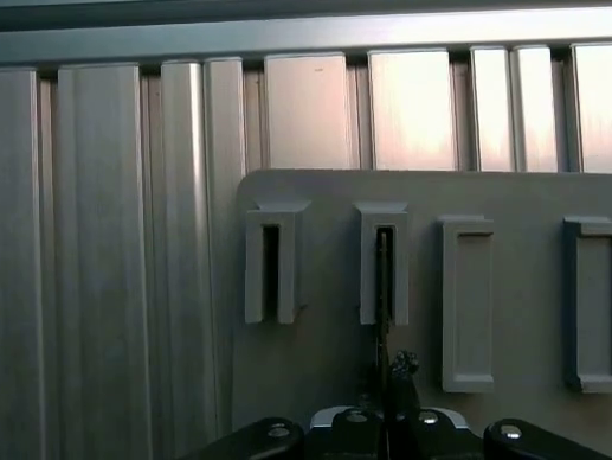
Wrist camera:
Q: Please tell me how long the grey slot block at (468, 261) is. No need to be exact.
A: 6 centimetres
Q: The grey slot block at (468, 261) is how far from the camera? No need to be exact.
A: 16 centimetres
